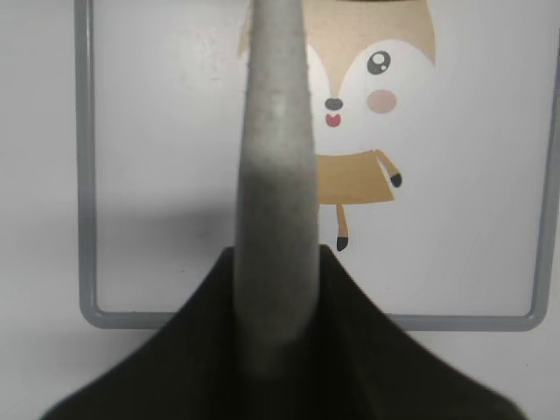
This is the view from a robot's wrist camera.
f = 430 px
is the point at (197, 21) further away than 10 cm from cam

Yes

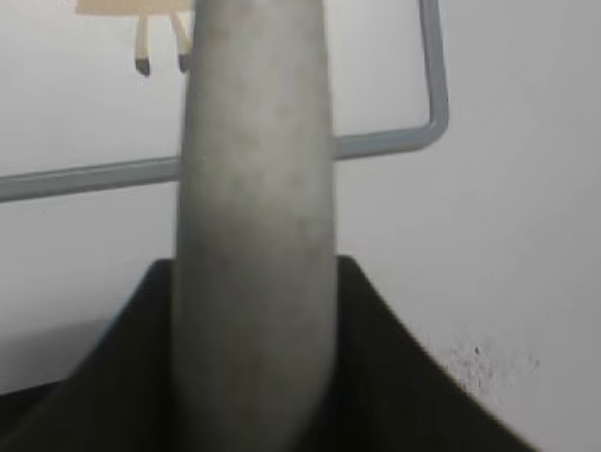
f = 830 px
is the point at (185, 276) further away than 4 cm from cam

Yes

